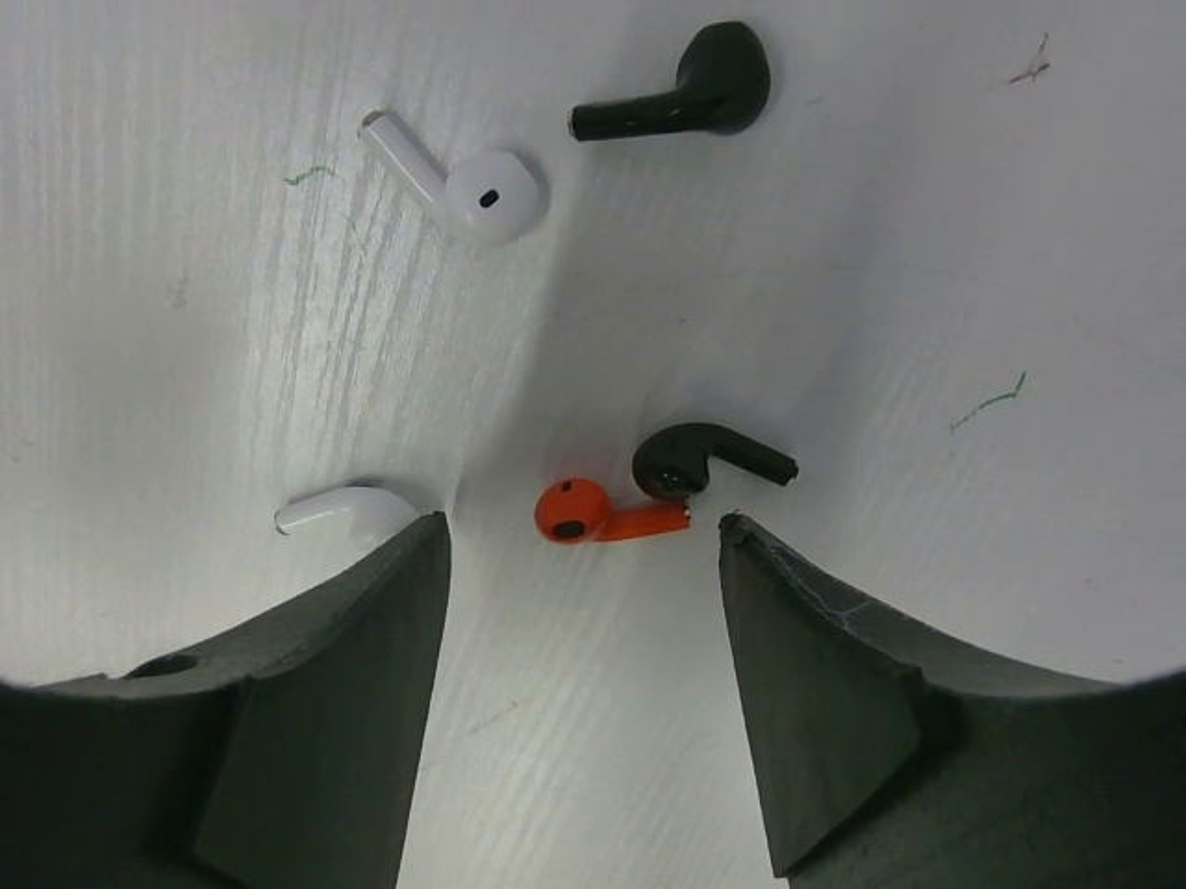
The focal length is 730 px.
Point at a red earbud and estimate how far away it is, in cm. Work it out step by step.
Pixel: (575, 513)
Edge pixels: (535, 513), (685, 505)
Apparent size = √((685 − 535)² + (513 − 505)²) = 150 px
Actual size ≈ 3.1 cm
Distance from the camera = focal length × actual size ÷ apparent size = 730 × 3.1 ÷ 150 = 15.1 cm
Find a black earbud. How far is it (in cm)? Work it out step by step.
Pixel: (673, 458)
Edge pixels: (632, 468), (771, 448)
Apparent size = √((771 − 632)² + (468 − 448)²) = 140 px
Actual size ≈ 2.8 cm
Distance from the camera = focal length × actual size ÷ apparent size = 730 × 2.8 ÷ 140 = 14.6 cm
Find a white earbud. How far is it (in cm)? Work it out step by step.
Pixel: (488, 202)
Edge pixels: (382, 162), (536, 211)
Apparent size = √((536 − 382)² + (211 − 162)²) = 162 px
Actual size ≈ 2.8 cm
Distance from the camera = focal length × actual size ÷ apparent size = 730 × 2.8 ÷ 162 = 12.6 cm
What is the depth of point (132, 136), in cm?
12.9
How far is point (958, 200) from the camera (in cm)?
12.6
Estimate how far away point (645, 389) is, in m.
0.144
